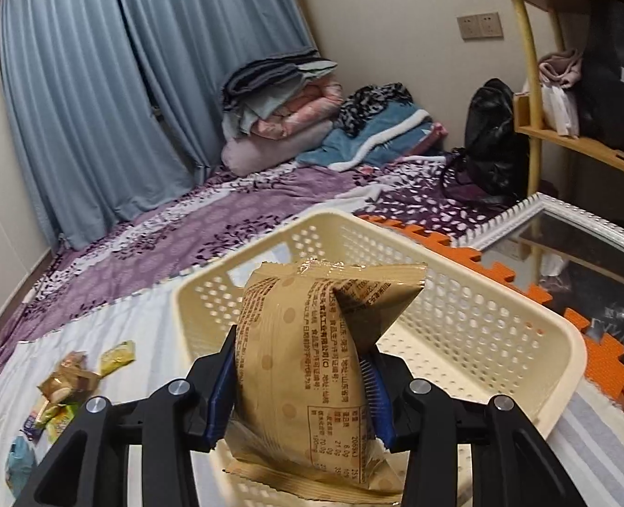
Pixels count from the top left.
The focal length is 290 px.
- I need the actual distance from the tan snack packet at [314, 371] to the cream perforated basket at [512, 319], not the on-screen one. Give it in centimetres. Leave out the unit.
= 14.4
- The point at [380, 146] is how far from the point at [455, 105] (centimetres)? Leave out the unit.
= 34.3
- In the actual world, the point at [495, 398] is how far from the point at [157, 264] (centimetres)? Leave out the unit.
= 91.9
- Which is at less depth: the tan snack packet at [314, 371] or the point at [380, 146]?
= tan snack packet at [314, 371]
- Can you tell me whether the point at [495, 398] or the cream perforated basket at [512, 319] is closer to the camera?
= point at [495, 398]
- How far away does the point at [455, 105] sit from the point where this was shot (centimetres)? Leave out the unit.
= 88.4
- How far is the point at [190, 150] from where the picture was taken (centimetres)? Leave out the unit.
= 136.6
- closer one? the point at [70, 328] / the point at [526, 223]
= point at [526, 223]
